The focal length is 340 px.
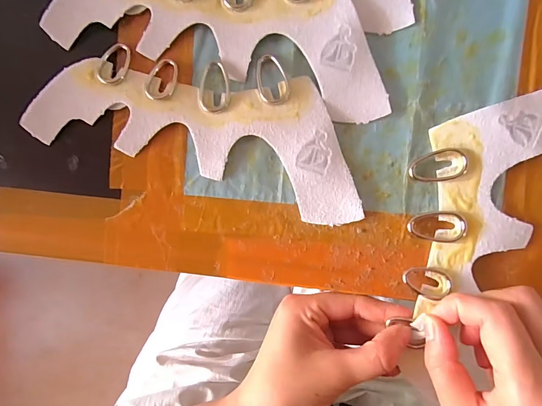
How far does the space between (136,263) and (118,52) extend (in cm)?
14.0

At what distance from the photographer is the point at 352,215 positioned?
221 millimetres

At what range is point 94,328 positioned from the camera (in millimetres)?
1034

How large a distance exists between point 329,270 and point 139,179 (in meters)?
0.14

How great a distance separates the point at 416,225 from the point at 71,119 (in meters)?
0.24

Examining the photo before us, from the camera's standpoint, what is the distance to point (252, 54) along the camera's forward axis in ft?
0.76

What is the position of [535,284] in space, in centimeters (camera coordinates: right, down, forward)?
(16.8, 5.3, 21.9)

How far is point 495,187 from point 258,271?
15.8cm

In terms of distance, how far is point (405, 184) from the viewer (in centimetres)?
22.4

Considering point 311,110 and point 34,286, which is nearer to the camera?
point 311,110

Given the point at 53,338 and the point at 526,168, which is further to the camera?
the point at 53,338

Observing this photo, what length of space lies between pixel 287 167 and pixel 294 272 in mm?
68

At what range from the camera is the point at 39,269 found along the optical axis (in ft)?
3.34

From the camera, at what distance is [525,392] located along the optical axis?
15.2 cm

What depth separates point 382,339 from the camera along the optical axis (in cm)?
19.9

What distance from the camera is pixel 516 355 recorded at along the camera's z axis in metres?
0.16

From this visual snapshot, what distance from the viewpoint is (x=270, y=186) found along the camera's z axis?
0.23 metres

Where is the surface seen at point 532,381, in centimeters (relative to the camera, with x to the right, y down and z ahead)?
(12.0, 8.2, 15.2)

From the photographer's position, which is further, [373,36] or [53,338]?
[53,338]

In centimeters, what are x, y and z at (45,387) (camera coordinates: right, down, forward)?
(-67.5, 55.5, 95.9)

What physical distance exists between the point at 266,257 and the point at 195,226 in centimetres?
5.2
